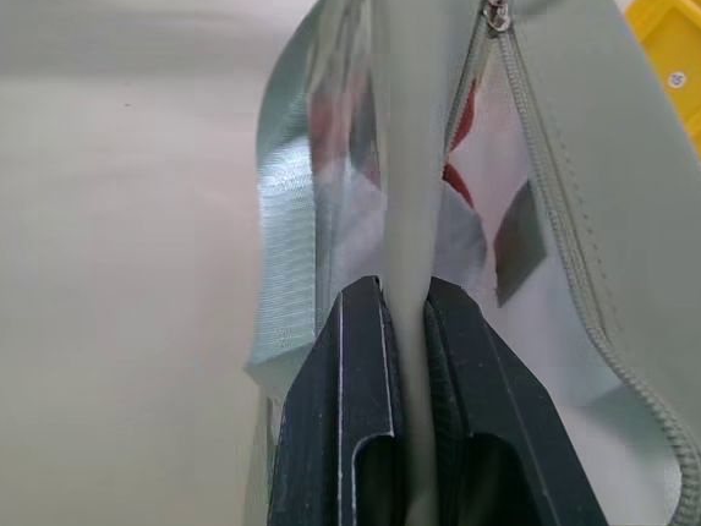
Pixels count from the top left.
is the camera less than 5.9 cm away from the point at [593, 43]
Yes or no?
no
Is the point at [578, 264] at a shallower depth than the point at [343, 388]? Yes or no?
no
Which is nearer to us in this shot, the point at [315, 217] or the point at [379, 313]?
the point at [379, 313]
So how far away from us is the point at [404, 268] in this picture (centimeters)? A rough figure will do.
about 8 cm
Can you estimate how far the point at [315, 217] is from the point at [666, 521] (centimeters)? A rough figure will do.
about 10 cm
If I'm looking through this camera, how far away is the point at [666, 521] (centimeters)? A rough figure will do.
about 7 cm
